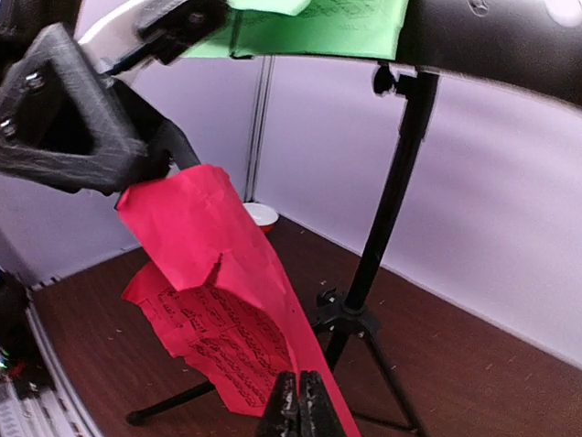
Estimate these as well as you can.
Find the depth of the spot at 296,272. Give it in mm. 701 millimeters
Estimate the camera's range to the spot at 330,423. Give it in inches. 2.4 inches
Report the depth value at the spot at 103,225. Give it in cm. 63.5 centimeters
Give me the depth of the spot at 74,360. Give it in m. 0.375 meters
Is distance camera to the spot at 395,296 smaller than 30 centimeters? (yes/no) no
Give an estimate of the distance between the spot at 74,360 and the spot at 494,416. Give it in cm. 71.9 centimeters
